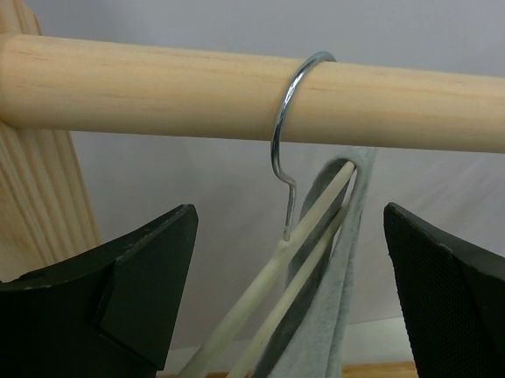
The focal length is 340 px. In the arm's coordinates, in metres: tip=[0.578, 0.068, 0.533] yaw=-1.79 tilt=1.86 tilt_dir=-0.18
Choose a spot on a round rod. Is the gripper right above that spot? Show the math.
Round rod: at (175, 89)
Where the gripper would land: (283, 238)
Error right in the image ≈ -0.039 m
Error up in the image ≈ -0.020 m (as if seen from straight overhead; perspective puts the point's pixel above the landing spot)
Image right, in the arm's axes = (cos(yaw), sin(yaw)) = (cos(-1.79), sin(-1.79)) = (-0.217, -0.976)
Image up, in the arm's axes = (-sin(yaw), cos(yaw)) = (0.976, -0.217)
Move = error right × image right + error up × image up = -0.039 × (-0.217, -0.976) + (-0.020) × (0.976, -0.217) = (-0.011, 0.042) m
Target = tip + move = (0.578, 0.068) + (-0.011, 0.042) = (0.567, 0.110) m
Distance to move = √((-0.011)² + 0.042²) = 0.043 m
Lined up (within 0.02 m)? 0.043 ≥ 0.02, so no
